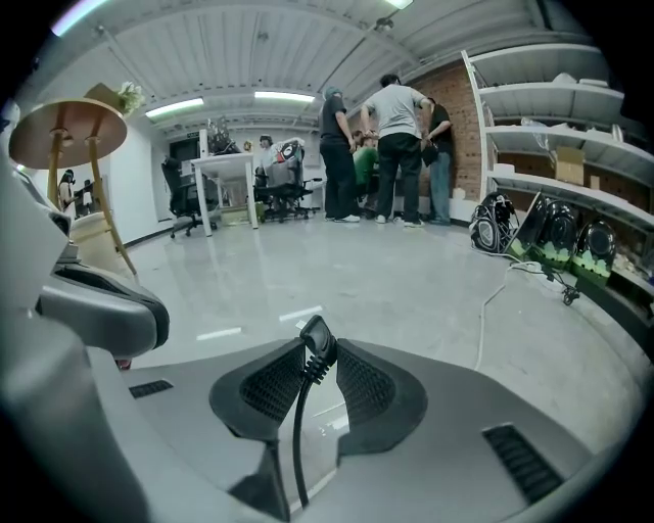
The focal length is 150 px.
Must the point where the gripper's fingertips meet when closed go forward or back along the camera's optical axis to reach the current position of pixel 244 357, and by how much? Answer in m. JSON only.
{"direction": "back", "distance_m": 0.031}

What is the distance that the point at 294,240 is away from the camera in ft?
3.200

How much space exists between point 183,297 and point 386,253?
0.789 metres

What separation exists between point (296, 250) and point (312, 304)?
0.448 m

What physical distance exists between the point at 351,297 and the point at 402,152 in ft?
5.575

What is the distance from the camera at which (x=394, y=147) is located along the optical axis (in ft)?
4.227

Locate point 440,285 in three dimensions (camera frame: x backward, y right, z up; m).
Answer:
(-0.394, 0.352, -0.069)

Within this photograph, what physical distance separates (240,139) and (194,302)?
527.5 centimetres

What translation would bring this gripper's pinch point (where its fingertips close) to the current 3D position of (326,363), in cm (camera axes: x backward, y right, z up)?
(0.8, 1.0, -1.8)

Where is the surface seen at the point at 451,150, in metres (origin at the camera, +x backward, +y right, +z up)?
(-1.349, 1.608, 1.402)

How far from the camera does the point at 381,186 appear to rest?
1564mm

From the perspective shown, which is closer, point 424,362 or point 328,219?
point 424,362

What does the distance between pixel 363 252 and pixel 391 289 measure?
0.319 metres

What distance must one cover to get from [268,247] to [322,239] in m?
0.340

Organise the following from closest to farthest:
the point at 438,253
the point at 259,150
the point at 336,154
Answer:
1. the point at 438,253
2. the point at 336,154
3. the point at 259,150

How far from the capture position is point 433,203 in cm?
166.3

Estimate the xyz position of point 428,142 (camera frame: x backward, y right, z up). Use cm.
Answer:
(-139.8, 130.3, 147.8)

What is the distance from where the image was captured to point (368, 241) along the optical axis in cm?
89.3

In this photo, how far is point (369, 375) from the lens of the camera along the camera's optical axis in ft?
0.230

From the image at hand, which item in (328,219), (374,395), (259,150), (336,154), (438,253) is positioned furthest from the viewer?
(259,150)

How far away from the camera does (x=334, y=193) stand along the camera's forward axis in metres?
1.732

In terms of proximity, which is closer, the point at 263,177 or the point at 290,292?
the point at 290,292

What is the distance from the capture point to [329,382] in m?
0.184

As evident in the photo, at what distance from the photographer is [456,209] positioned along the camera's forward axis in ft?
5.576

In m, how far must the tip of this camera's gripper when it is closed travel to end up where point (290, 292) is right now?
0.307

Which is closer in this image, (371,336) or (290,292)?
(371,336)

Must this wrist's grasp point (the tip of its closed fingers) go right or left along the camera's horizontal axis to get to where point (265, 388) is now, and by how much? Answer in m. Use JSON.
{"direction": "left", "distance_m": 0.025}
